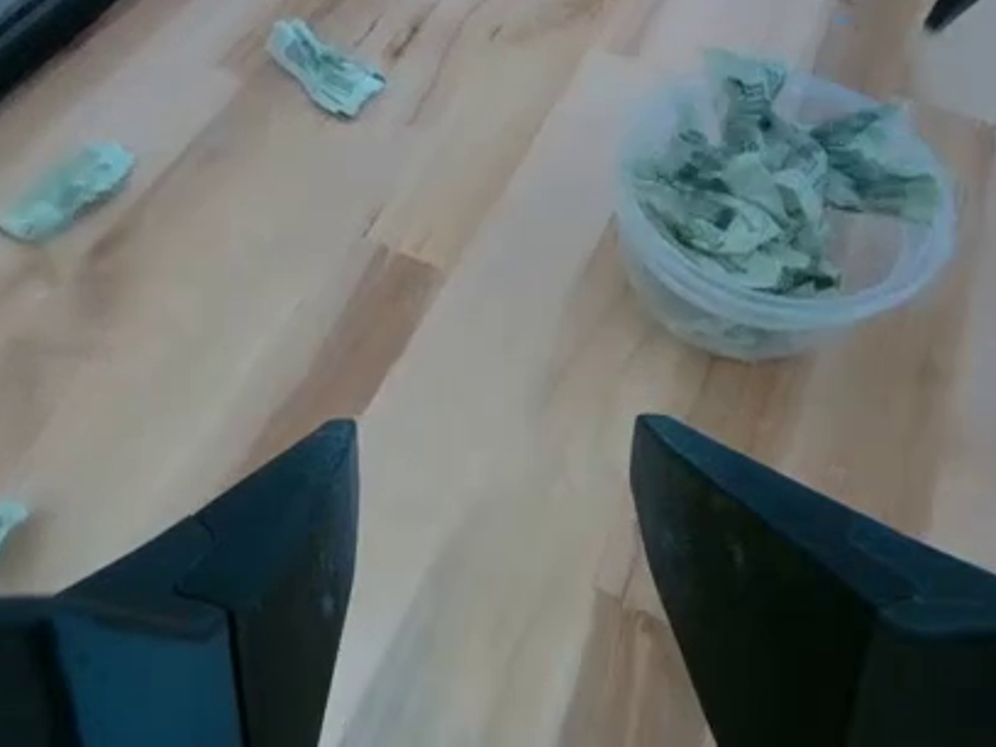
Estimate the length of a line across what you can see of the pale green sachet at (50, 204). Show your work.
True size ~ 5.8 cm
Edges: (7, 236), (126, 150)
Size in the image = sqrt((126 - 7)**2 + (236 - 150)**2) = 147 px
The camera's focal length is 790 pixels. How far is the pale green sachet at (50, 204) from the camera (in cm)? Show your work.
Depth = focal length * true size / size in the image = 790 * 5.8 / 147 = 31.2 cm
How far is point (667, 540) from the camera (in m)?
0.094
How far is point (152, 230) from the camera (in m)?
0.312
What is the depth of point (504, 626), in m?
0.228
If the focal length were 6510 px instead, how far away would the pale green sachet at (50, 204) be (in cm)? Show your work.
Depth = focal length * true size / size in the image = 6510 * 5.8 / 147 = 256.9 cm
